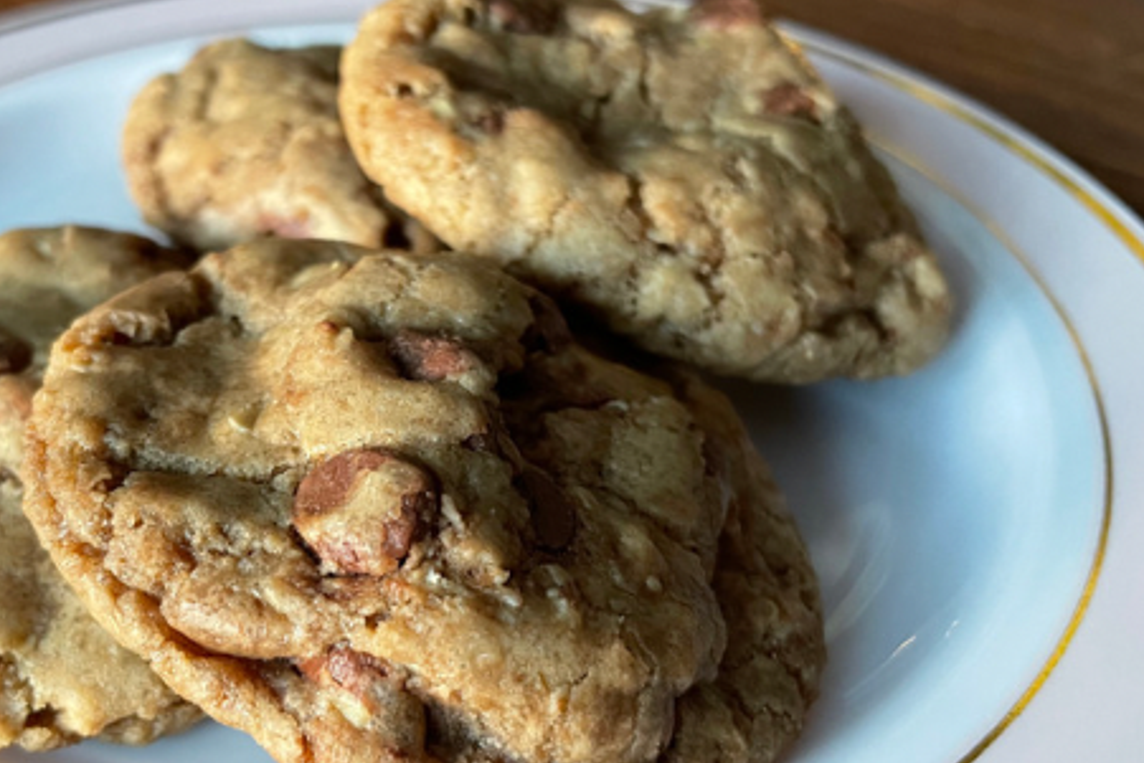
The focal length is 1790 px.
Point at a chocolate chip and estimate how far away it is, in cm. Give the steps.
Position in the image: (364, 510)
Edges: (292, 525), (437, 493)
Apparent size = sqrt((437 - 292)**2 + (525 - 493)**2) = 148 px
Real size ~ 1.3 cm
Distance from the camera = focal length * real size / apparent size = 1790 * 1.3 / 148 = 15.7 cm
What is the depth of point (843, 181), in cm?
20.8
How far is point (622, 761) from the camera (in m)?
0.160
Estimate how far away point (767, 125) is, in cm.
20.9
